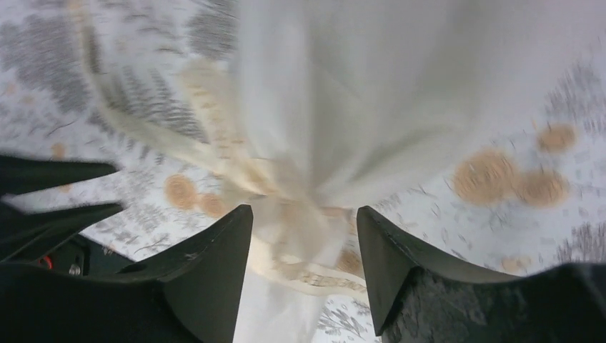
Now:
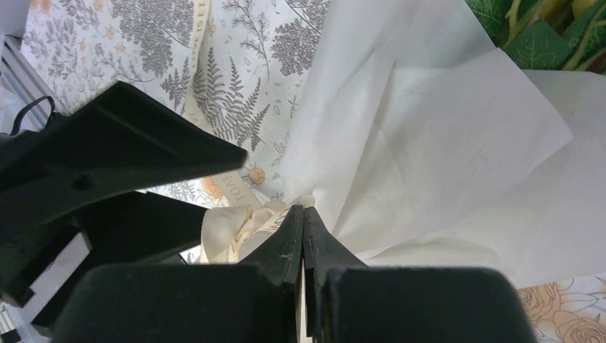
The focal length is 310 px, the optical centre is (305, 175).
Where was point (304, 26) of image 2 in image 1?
[212, 13]
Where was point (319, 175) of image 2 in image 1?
[275, 133]
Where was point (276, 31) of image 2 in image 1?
[184, 26]
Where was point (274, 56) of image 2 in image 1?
[192, 51]
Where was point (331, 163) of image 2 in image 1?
[283, 118]
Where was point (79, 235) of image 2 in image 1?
hidden
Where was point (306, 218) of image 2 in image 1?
on the gripper
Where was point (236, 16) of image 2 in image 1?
[140, 25]
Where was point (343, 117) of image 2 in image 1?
[278, 72]
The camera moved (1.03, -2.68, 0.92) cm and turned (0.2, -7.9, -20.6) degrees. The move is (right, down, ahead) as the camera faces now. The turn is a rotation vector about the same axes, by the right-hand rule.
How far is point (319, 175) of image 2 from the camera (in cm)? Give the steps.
In image 1: (275, 133)
Lens distortion: small
Corrected for the turn = (275, 133) rotated by (-0.2, 7.9, 20.6) degrees = (333, 134)
Disparity in y = 134 - 175 = -41 px
Pixels from centre = 134 - 175 = -41 px
Depth = (focal length · move down - pixels from centre · move ahead) / disparity = (310 · (-2.68) - (-41) · 0.92) / (-41) = (-830.8 - (-37.72)) / (-41) = -793.08 / (-41) = 19.3 cm
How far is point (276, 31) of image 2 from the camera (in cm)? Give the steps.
In image 1: (184, 26)
Lens distortion: small
Corrected for the turn = (184, 26) rotated by (-0.2, 7.9, 20.6) degrees = (287, 7)
Disparity in y = 7 - 31 = -24 px
Pixels from centre = 7 - 175 = -168 px
Depth = (focal length · move down - pixels from centre · move ahead) / disparity = (310 · (-2.68) - (-168) · 0.92) / (-24) = (-830.8 - (-154.56)) / (-24) = -676.24 / (-24) = 28.2 cm
